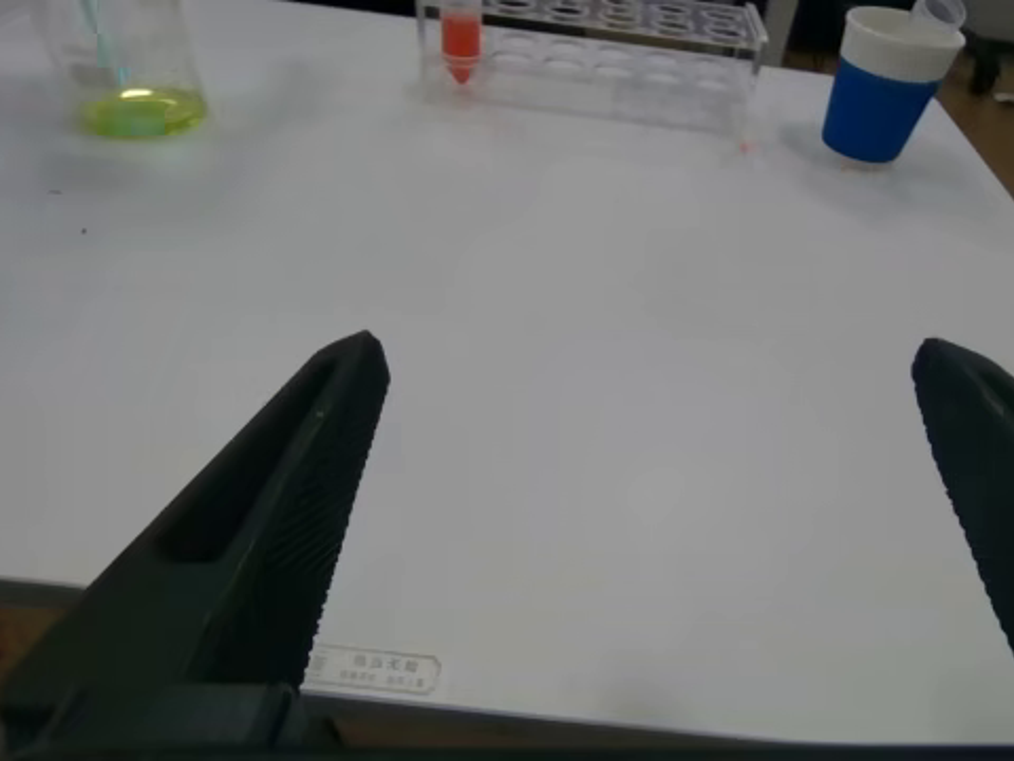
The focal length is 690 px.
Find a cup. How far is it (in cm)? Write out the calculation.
Position in the image: (896, 53)
Opposite edges: (838, 65), (935, 86)
Apparent size = √((935 - 838)² + (86 - 65)²) = 99 px
True size ≈ 6.5 cm
Depth = focal length × true size / apparent size = 690 × 6.5 / 99 = 45.3 cm
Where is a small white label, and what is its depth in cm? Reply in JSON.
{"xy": [343, 666], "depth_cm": 21.4}
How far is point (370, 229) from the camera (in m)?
0.380
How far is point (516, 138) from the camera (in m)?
0.474
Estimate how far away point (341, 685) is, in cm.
21.0
